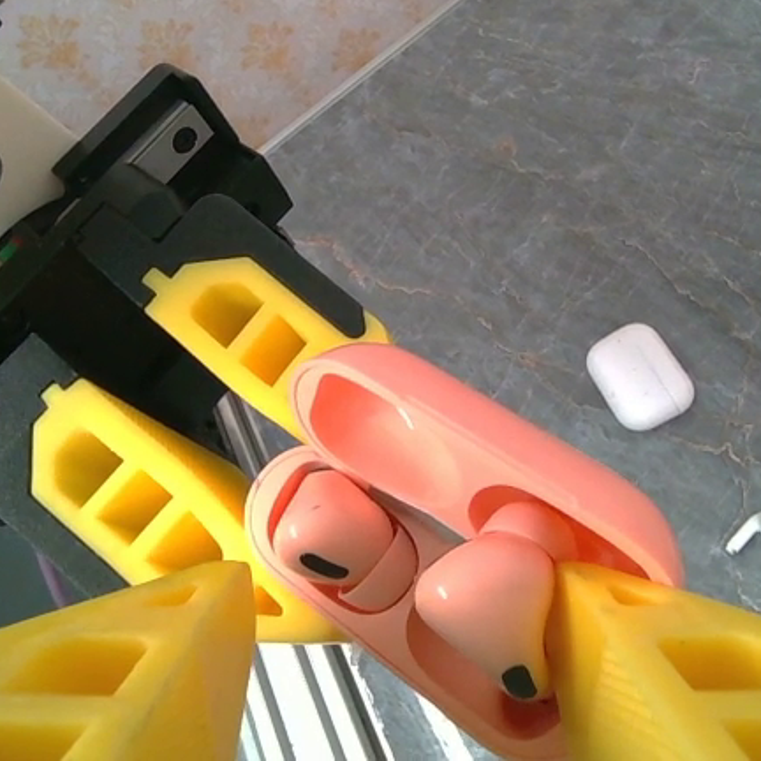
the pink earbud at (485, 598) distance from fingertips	1.7 cm.
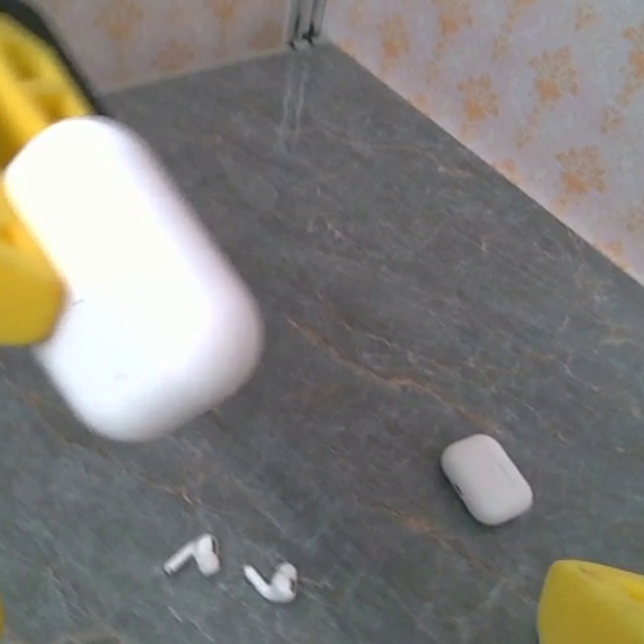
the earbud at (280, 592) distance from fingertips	29.2 cm.
